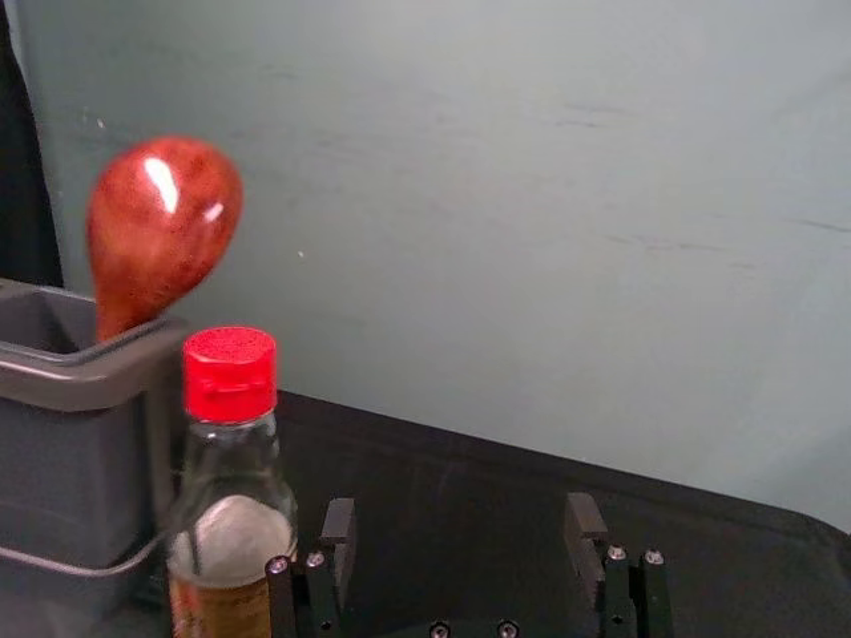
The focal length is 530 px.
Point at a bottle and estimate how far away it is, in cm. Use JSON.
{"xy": [234, 505], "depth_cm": 17.9}
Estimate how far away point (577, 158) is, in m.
0.632
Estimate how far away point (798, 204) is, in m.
0.591
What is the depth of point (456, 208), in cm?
68.7
